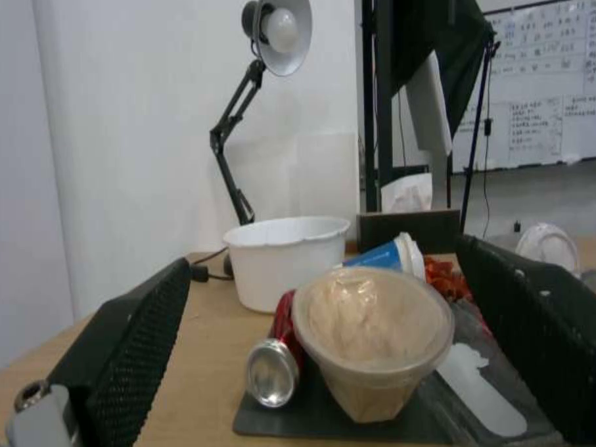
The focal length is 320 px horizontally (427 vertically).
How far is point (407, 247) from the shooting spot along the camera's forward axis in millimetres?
438

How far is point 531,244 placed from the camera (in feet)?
1.41

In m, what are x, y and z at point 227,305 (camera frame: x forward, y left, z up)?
(0.548, 0.120, -0.107)

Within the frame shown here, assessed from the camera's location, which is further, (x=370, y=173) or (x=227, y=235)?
(x=370, y=173)

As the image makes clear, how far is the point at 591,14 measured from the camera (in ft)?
7.50

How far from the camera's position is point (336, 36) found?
819 millimetres

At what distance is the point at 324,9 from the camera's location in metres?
0.81

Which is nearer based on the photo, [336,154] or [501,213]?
[336,154]

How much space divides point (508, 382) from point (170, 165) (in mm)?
860

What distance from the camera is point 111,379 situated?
6.8cm

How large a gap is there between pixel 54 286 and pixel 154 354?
1.06 meters

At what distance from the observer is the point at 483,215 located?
2777mm

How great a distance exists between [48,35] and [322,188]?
84.5 centimetres

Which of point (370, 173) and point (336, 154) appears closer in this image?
point (336, 154)

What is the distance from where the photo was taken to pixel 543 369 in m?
0.08

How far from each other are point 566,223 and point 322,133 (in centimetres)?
287.6

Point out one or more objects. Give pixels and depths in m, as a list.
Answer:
- tabletop (202,370): 0.368 m

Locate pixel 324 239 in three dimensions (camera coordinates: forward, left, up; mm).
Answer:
(476, -40, -19)
